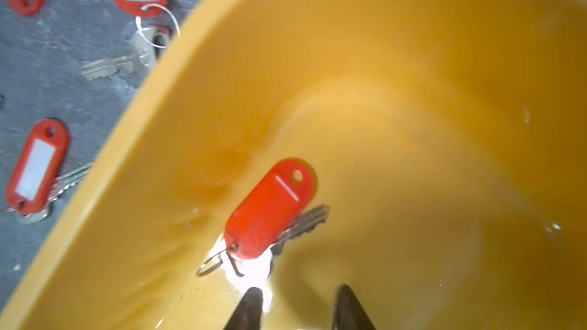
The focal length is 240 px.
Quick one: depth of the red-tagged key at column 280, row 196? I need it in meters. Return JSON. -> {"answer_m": 0.106}
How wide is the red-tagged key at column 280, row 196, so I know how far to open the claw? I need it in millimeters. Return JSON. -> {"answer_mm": 22}
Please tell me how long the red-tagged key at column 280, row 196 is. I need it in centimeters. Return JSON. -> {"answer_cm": 5.1}
